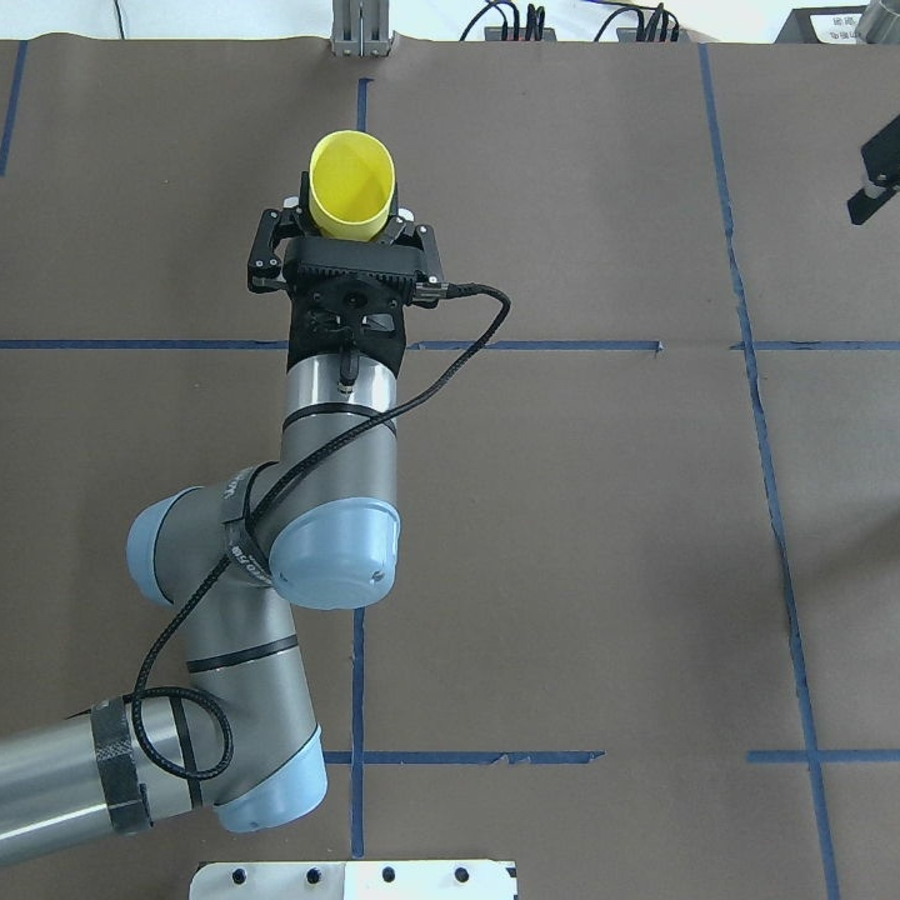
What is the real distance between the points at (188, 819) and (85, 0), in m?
1.060
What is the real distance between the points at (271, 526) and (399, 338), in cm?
14.6
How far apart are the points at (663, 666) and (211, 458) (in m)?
0.465
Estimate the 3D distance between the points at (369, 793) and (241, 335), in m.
0.458
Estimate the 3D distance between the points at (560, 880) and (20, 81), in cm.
100.8
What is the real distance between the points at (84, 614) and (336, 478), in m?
0.396
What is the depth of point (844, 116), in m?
1.007
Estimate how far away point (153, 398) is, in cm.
87.4
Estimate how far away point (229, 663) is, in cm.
55.4
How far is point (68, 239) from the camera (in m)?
0.937
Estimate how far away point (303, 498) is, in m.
0.516
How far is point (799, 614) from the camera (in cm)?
80.1
